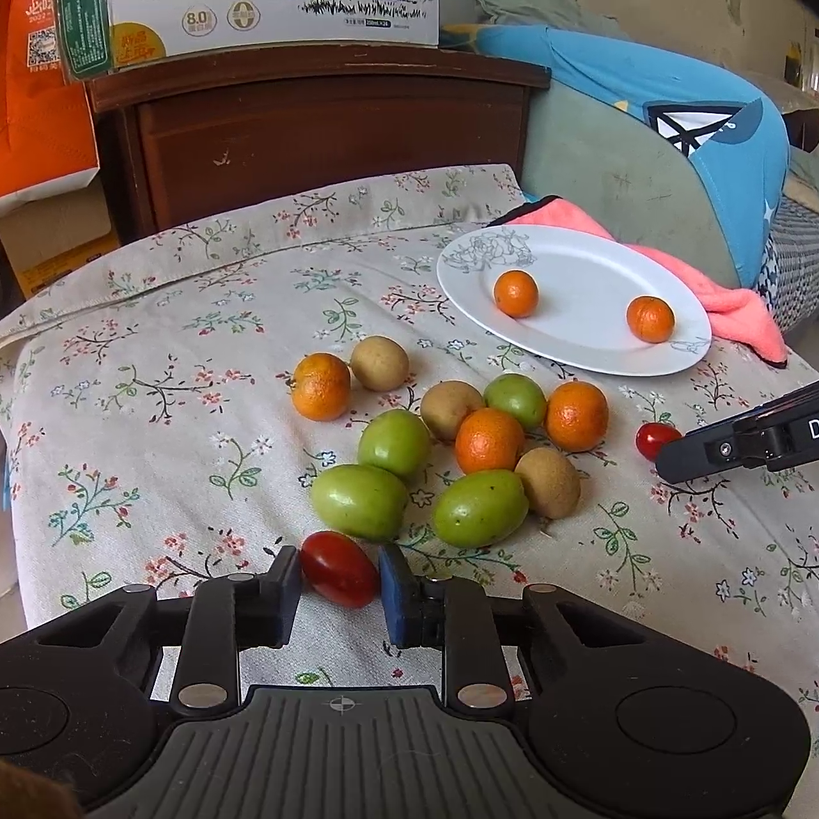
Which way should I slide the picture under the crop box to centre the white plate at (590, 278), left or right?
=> Left.
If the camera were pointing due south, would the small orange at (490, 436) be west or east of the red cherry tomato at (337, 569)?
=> West.
